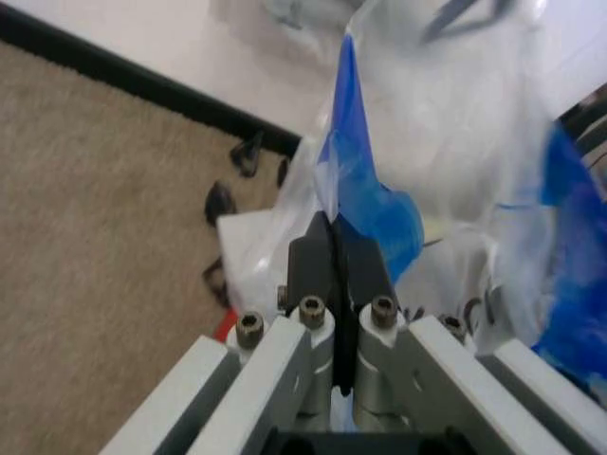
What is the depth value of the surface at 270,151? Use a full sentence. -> Seen from the camera, the surface at 270,151 lies at a depth of 24.4 inches.
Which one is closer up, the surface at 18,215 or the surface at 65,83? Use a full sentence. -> The nearer to the camera, of the surface at 18,215 and the surface at 65,83, is the surface at 18,215.
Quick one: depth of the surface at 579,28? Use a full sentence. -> The distance from the camera to the surface at 579,28 is 18.8 inches.
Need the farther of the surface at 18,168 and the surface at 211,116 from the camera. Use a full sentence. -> Between the surface at 18,168 and the surface at 211,116, the object deeper in the scene is the surface at 211,116.
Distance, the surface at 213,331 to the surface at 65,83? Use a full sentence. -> The distance separating the surface at 213,331 and the surface at 65,83 is roughly 14.0 inches.
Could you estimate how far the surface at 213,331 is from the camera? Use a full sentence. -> Seen from the camera, the surface at 213,331 lies at a depth of 18.1 inches.
